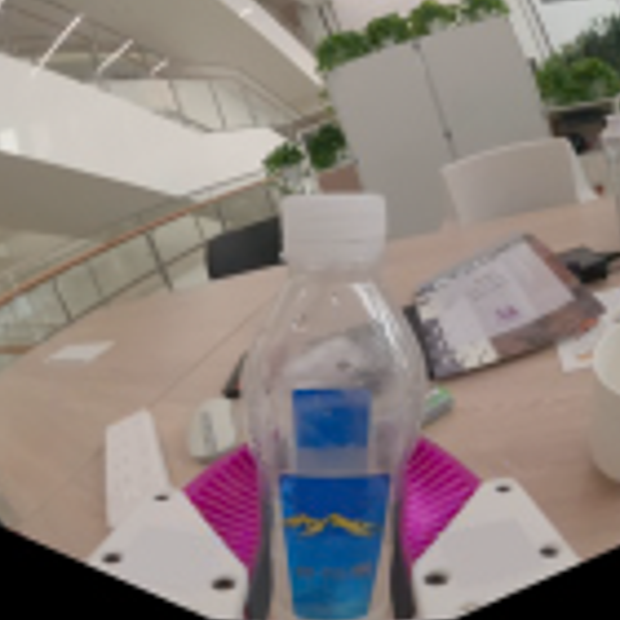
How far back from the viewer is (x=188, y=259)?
4.405m

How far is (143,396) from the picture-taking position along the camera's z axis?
0.628m

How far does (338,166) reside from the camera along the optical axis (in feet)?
9.912

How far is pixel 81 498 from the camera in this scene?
38.1 cm

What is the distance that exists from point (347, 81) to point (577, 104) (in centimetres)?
180.4

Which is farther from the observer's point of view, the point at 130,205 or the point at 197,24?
the point at 197,24

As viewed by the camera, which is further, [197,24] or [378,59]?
[197,24]

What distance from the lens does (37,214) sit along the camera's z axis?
289.3cm

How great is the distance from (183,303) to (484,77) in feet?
8.120

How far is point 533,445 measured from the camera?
26.1 centimetres

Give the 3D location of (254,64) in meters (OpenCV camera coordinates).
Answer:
(-0.965, -3.945, 5.315)

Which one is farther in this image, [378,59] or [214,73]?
[214,73]

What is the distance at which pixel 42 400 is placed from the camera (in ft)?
2.607

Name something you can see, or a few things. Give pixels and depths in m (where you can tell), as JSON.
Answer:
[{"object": "water bottle", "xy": [334, 453]}, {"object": "desk", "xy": [104, 409], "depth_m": 0.630}]

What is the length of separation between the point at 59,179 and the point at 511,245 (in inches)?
129.43

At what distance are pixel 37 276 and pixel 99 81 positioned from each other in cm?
245.3

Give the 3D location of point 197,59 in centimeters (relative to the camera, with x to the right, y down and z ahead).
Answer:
(-179.8, -375.1, 480.8)

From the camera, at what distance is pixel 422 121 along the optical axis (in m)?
2.485
